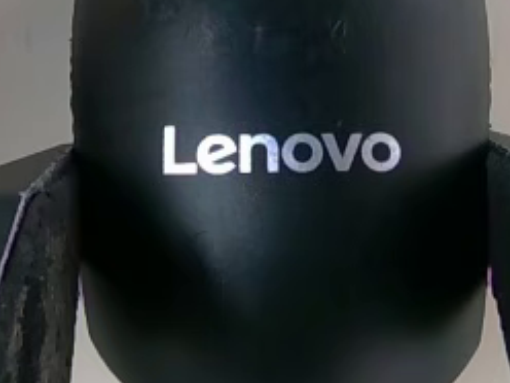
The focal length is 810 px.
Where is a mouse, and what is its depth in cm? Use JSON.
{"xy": [282, 42], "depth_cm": 8.9}
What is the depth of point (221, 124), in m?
0.09
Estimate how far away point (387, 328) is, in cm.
8.8
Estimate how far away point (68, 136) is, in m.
0.15
